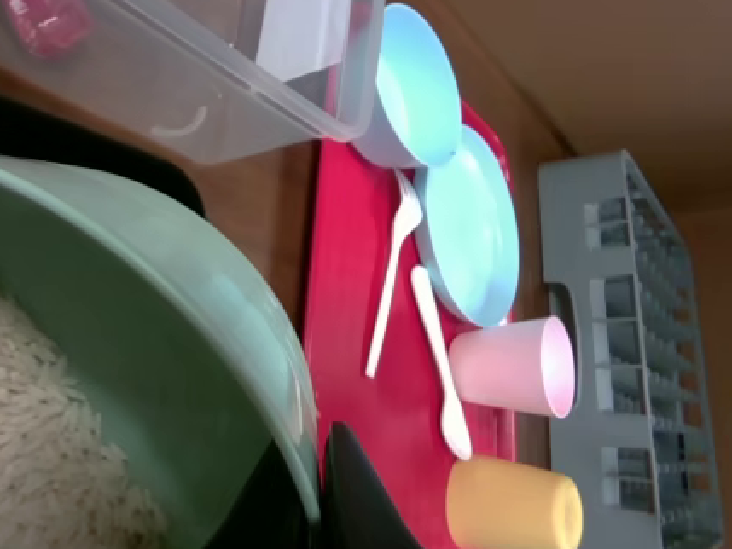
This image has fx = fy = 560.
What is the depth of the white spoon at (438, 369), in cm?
44.0
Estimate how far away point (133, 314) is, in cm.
11.4
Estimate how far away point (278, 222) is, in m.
0.34
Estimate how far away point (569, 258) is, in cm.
66.5
